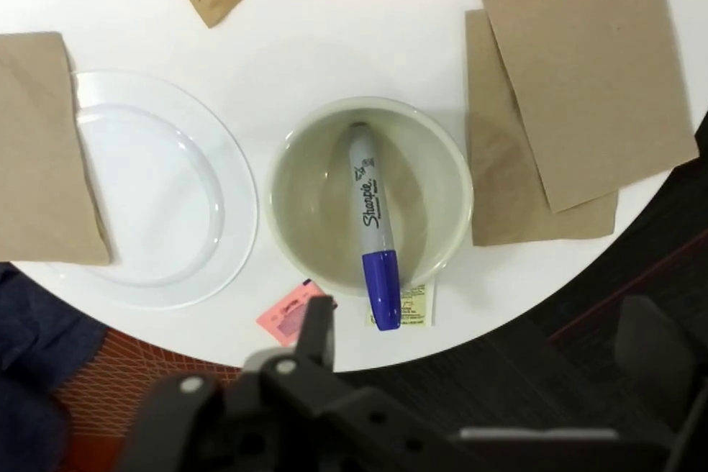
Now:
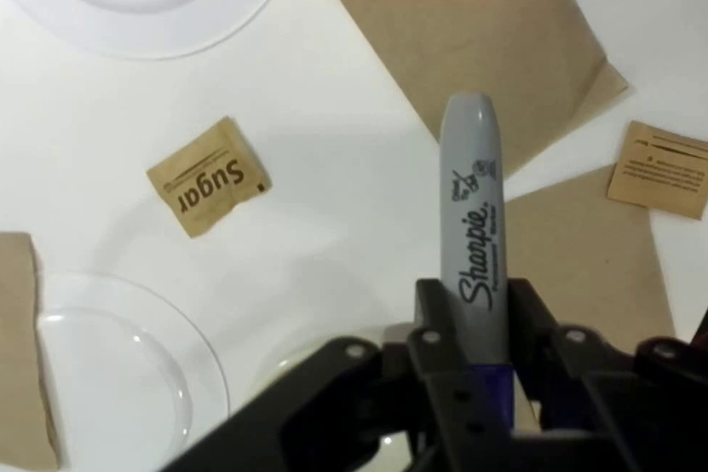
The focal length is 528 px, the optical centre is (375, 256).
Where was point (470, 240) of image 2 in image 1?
moved
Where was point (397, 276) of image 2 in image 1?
[404, 56]
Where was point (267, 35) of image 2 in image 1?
out of view
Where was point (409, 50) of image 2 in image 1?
out of view
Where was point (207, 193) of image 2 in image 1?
out of view
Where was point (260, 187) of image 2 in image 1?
out of view
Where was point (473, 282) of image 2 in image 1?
moved
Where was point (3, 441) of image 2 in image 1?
[61, 239]
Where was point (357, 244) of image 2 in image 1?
[364, 23]
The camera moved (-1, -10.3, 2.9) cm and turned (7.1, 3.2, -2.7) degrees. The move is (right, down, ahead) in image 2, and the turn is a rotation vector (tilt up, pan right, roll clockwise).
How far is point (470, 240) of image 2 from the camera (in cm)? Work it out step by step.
Same point in image 1: it moved, so can't triangulate
Depth ≈ 17.0 cm
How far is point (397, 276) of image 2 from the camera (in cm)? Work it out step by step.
Same point in image 1: (404, 56)
Lens distortion: small
Without the rotation = (404, 56) rotated by (-7.1, -3.2, 2.7) degrees = (381, 129)
Shift in y = 129 - 276 = -147 px
Pixels from centre = 129 - 256 = -127 px
Depth = (focal length × move down - pixels from centre × move ahead) / shift = (528 × (-10.3) - (-127) × 2.9) / (-147) = (-5438.4 - (-368.3)) / (-147) = -5070.1 / (-147) = 34.5 cm
